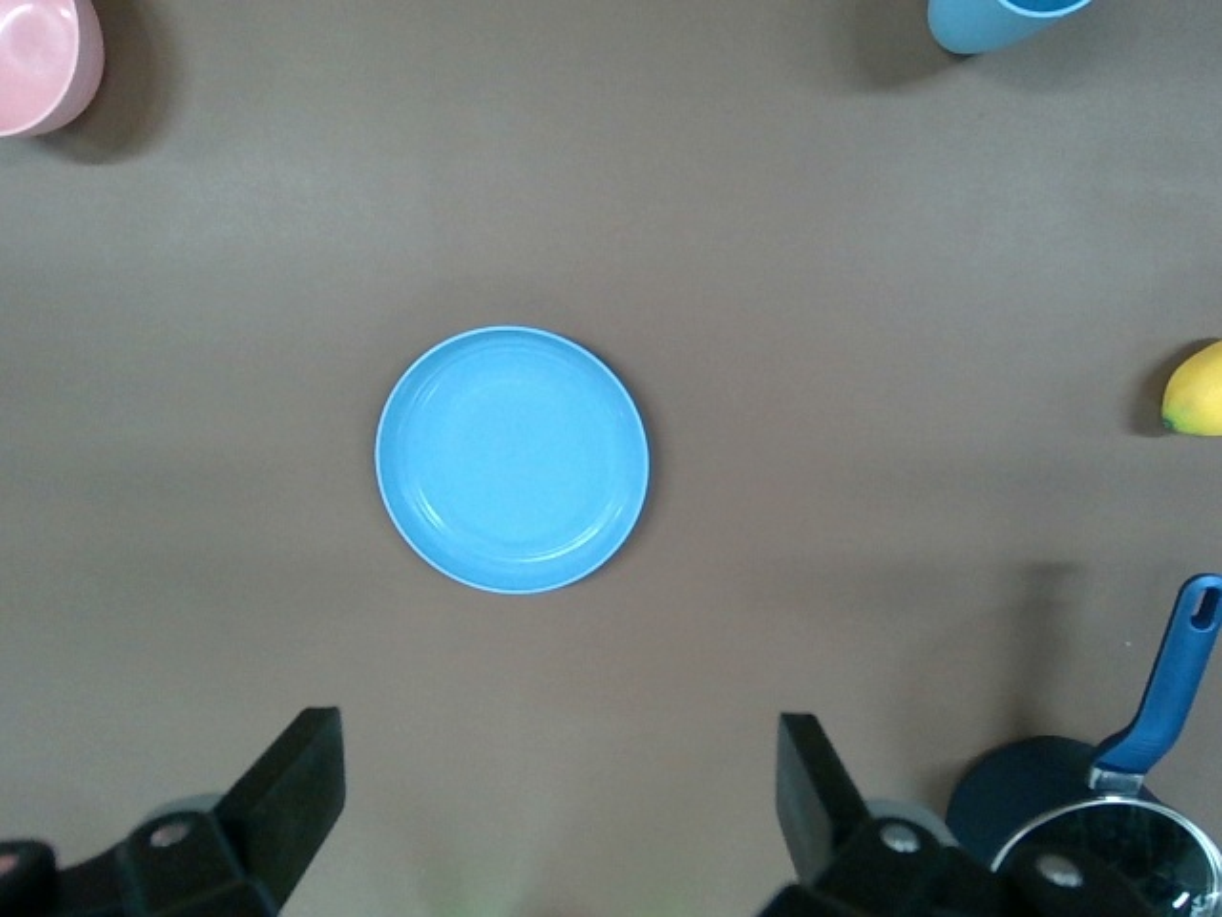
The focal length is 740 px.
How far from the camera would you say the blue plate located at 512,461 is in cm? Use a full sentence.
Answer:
Looking through the camera, the blue plate located at 512,461 is about 55.5 centimetres away.
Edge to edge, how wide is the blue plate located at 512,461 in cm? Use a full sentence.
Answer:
Measured across, the blue plate located at 512,461 comes to 20.3 centimetres.
